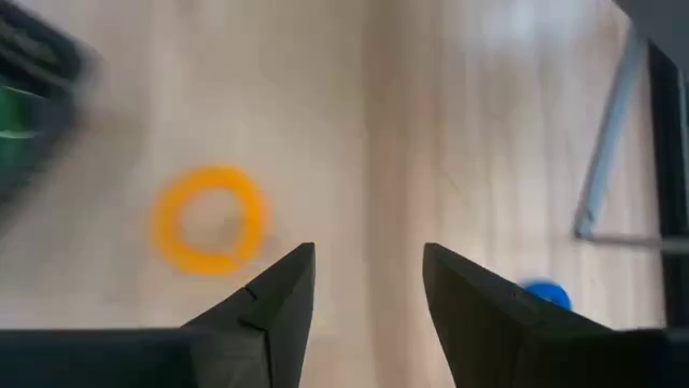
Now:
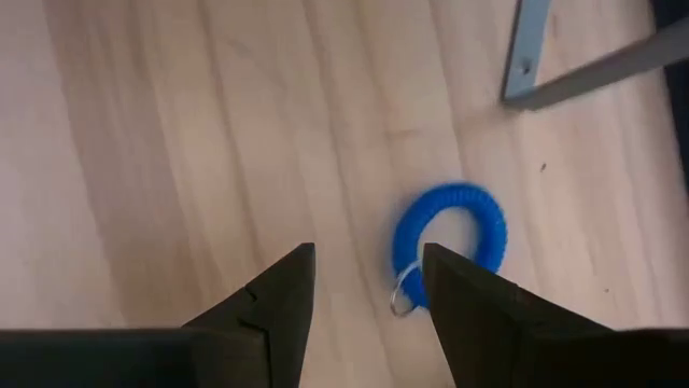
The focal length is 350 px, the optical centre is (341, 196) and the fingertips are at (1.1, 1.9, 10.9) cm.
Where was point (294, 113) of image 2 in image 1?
[471, 228]
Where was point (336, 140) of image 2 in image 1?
[488, 246]
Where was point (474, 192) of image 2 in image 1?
[555, 288]
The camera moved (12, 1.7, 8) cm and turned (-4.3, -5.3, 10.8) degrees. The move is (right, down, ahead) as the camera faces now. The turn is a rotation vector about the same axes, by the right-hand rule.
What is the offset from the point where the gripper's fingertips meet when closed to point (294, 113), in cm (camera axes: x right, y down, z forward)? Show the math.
Match in image 1: (471, 228)
Lens distortion: small
With the camera's turn undone = (471, 228) rotated by (4.3, 5.3, -10.8) degrees = (510, 174)
Shift in x = 510 − 294 = 216 px
Pixels from centre = 510 − 341 = 169 px
Depth = (focal length × move right − pixels from centre × move ahead) / shift = (350 × 12 − 169 × 8) / 216 = (4200 − 1352) / 216 = 2848 / 216 = 13.2 cm
Right of the camera = (x − centre x) × depth / focal length = (294 − 341) × 13.2 / 350 = -1.8 cm
Down from the camera = (y − centre y) × depth / focal length = (113 − 196) × 13.2 / 350 = -3.1 cm
From the fingertips = (right, down, depth) − fingertips = (-1.8, -3.1, 13.2) − (1.1, 1.9, 10.9) = (-2.9, -5.0, 2.3) cm
Between the fingers? no
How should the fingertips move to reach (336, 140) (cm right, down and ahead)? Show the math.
Match in image 1: (488, 246)
Lens distortion: small
With the camera's turn undone = (488, 246) rotated by (4.3, 5.3, -10.8) degrees = (531, 189)
Shift in x = 531 − 336 = 195 px
Pixels from centre = 531 − 341 = 190 px
Depth = (focal length × move right − pixels from centre × move ahead) / shift = (350 × 12 − 190 × 8) / 195 = (4200 − 1520) / 195 = 2680 / 195 = 13.7 cm
Right of the camera = (x − centre x) × depth / focal length = (336 − 341) × 13.7 / 350 = -0.2 cm
Down from the camera = (y − centre y) × depth / focal length = (140 − 196) × 13.7 / 350 = -2.2 cm
From the fingertips = (right, down, depth) − fingertips = (-0.2, -2.2, 13.7) − (1.1, 1.9, 10.9) = (-1.3, -4.1, 2.8) cm
Between the fingers? no
